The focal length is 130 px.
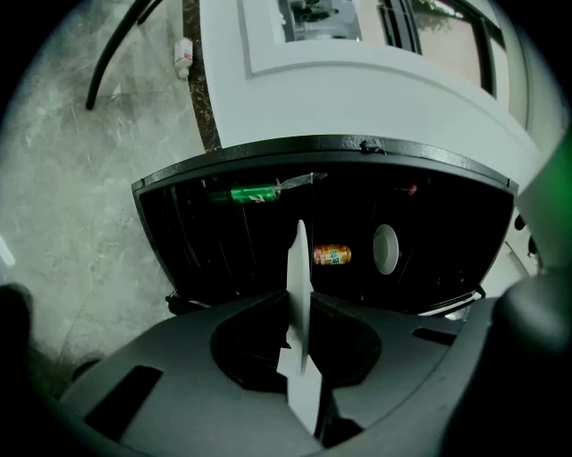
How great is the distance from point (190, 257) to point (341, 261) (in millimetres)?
440

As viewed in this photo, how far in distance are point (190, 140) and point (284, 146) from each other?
53.2cm

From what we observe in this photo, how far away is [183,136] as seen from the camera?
375 millimetres

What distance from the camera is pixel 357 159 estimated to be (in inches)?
5.66

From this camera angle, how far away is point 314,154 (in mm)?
149

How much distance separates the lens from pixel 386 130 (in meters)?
0.354

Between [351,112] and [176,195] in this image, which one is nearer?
[176,195]

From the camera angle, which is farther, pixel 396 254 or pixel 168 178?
pixel 396 254

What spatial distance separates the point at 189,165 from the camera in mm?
176

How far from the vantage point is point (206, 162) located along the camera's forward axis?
17.0cm

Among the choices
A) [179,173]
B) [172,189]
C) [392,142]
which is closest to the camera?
[392,142]

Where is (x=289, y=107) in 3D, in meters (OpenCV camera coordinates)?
(0.000, -0.415, 0.371)

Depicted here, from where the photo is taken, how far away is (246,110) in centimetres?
38.7

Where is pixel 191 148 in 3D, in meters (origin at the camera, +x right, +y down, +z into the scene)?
(-0.389, -0.319, 0.424)

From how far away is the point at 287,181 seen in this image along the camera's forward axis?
21.6 cm

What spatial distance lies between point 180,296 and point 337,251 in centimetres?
52.8

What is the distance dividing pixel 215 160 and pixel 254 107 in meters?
0.398

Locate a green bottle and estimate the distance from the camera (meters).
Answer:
(252, 194), 0.302 meters
